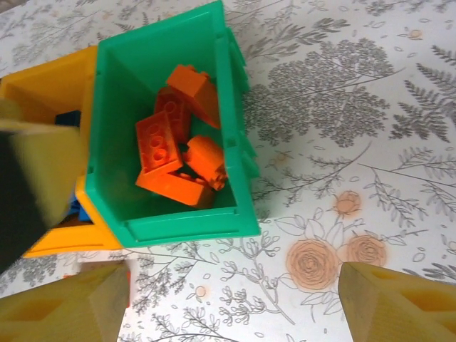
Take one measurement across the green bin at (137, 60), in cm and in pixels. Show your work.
Actual size ≈ 18.2 cm
Edge pixels: (157, 23), (178, 241)
Size in pixels = √((178 − 157)² + (241 − 23)²) = 219 px
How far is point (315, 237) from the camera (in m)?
0.222
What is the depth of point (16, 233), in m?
0.091
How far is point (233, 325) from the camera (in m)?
0.224
